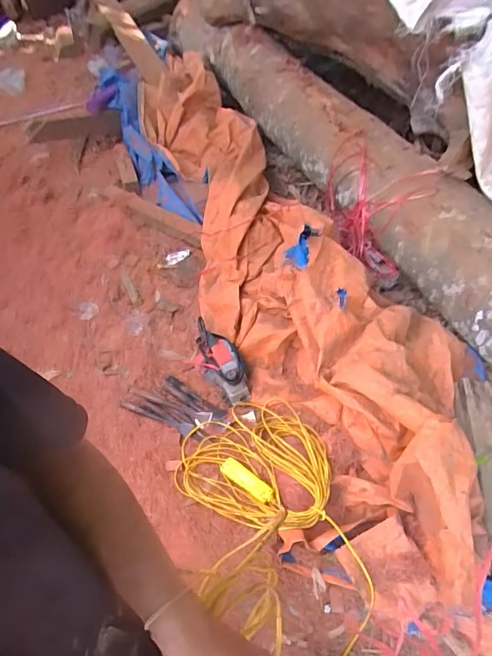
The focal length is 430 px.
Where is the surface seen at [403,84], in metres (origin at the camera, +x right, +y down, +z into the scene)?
(0.618, -0.897, 2.104)

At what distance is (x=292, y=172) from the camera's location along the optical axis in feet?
8.707

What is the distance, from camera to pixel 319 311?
160.9cm

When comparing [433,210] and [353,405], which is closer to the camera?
[353,405]

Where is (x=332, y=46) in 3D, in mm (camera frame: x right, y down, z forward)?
(368, -1173, 2380)

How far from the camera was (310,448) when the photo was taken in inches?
56.10

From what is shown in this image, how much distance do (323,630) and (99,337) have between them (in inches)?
58.04

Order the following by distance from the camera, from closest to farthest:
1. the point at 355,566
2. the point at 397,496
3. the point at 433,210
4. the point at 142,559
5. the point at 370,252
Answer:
1. the point at 142,559
2. the point at 355,566
3. the point at 397,496
4. the point at 433,210
5. the point at 370,252

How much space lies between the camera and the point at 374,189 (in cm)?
213.0

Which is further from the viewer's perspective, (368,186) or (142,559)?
(368,186)

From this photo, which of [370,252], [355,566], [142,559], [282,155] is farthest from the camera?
[282,155]

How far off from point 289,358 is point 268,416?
30.9 cm

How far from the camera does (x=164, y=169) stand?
8.483 ft

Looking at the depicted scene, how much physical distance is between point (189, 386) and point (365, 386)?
65.8 cm

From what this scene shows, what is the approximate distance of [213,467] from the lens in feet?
4.479

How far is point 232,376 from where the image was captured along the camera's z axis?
5.152 feet

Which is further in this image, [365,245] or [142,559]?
[365,245]

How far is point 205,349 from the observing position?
65.91 inches

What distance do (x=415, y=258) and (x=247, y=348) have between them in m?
0.742

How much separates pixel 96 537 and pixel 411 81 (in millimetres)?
2166

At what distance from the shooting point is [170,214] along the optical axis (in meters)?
2.376

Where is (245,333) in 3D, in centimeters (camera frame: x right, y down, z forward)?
(-0.9, 6.4, 177.0)

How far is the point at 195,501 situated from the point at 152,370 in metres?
0.606
